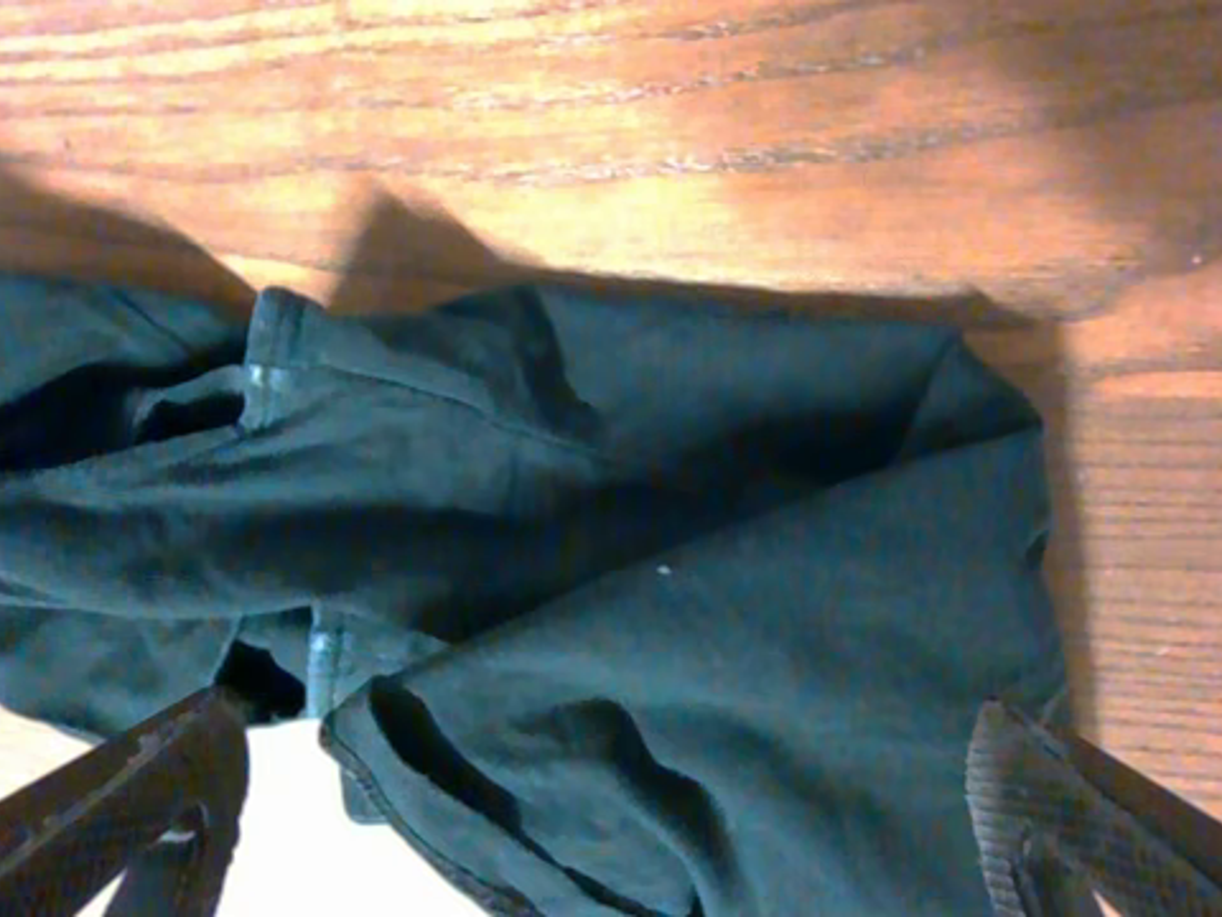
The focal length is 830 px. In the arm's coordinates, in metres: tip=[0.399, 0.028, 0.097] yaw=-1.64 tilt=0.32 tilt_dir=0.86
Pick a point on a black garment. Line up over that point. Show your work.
Black garment: pixel (607, 538)
Going straight down, the gripper lands at: (719, 514)
Gap right in the picture: about -0.024 m
Gap up in the picture: about -0.007 m
Picture right, in the arm's axes = (cos(yaw), sin(yaw)) = (cos(-1.64), sin(-1.64)) = (-0.069, -0.998)
Picture up, in the arm's axes = (-sin(yaw), cos(yaw)) = (0.998, -0.069)
Move = gap right * picture right + gap up * picture up = -0.024 * (-0.069, -0.998) + (-0.007) * (0.998, -0.069) = (-0.005, 0.024) m
New position = tip + move = (0.399, 0.028) + (-0.005, 0.024) = (0.394, 0.052) m
Distance to move = sqrt((-0.005)^2 + 0.024^2) = 0.025 m
Lined up to begin with (within 0.02 m)? 0.025 >= 0.02, so no
